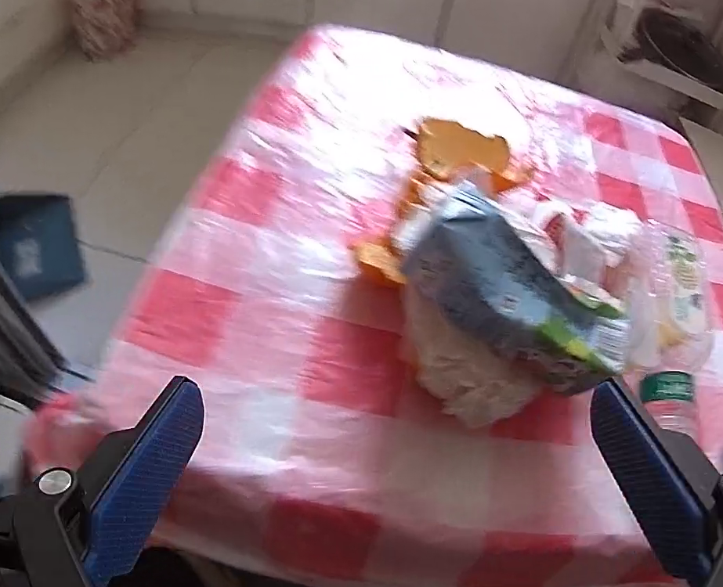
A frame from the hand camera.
i need the depth for the spot at pixel 450,166
37.9 cm.
Is the carton at 507,293 more than 10 cm from where the picture was taken?
Yes.
How far off is the spot at pixel 348,112 from whoever took this picture?
42.1 cm.
How far from the camera would you say the blue dustpan at 37,246 is?
76.9 cm.
